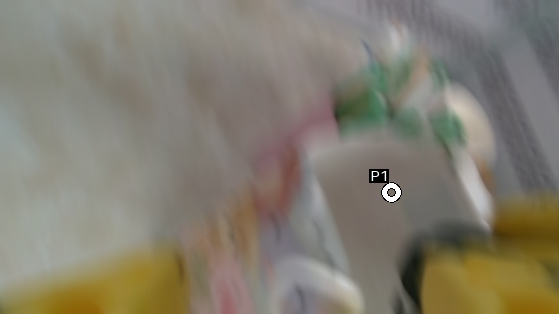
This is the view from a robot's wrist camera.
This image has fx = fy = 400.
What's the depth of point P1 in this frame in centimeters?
29
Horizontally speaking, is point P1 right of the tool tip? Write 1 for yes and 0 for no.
1
